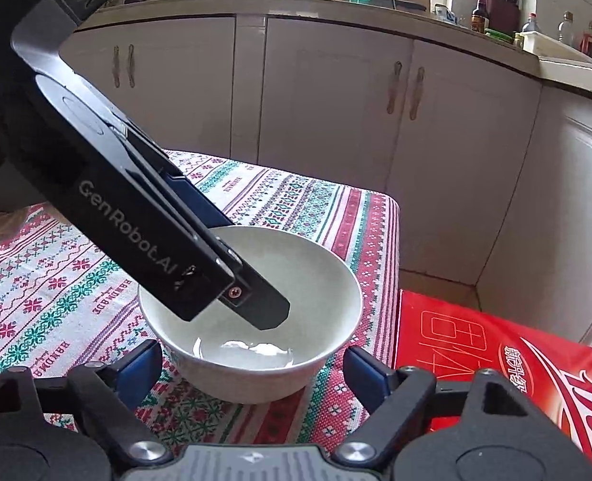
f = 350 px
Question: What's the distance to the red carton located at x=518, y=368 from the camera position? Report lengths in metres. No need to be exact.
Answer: Close to 0.22 metres.

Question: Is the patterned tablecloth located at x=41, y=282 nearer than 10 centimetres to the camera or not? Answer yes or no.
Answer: No.

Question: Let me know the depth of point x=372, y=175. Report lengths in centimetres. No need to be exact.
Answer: Roughly 98 centimetres.

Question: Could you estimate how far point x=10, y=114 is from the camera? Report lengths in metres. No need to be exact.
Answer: Its depth is about 0.07 metres.

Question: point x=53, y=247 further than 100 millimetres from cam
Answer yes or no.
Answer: Yes.

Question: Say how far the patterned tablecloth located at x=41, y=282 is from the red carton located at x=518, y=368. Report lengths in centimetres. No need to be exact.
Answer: Roughly 37 centimetres in a straight line.

